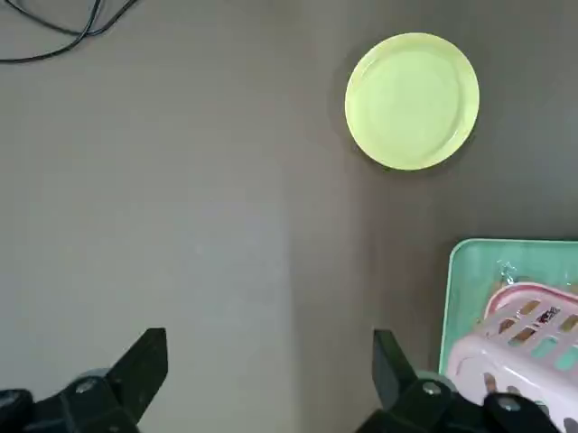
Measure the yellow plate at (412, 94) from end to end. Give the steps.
Physical size ≈ 18.5 cm
Edges: (412, 33), (412, 169)
Size in the image = 169 - 33 = 136 px
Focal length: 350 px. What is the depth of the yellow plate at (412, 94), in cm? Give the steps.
Depth = focal length · physical size / size in the image = 350 · 18.5 / 136 = 47.6 cm
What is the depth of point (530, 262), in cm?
52.5
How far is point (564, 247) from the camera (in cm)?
51.9
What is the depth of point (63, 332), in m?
0.593
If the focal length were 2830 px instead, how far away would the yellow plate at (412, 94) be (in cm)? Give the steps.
Depth = focal length · physical size / size in the image = 2830 · 18.5 / 136 = 385.0 cm
